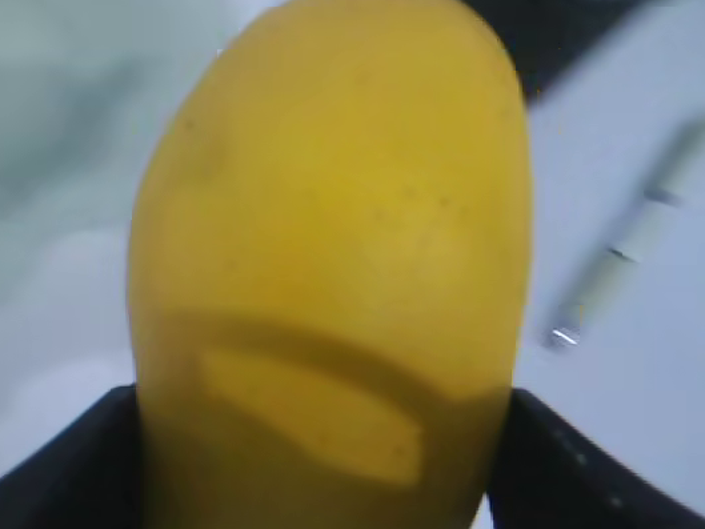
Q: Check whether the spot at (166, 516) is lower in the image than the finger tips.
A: yes
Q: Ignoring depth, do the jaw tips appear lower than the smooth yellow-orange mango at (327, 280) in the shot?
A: yes
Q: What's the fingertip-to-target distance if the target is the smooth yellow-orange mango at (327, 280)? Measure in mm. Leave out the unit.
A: 49
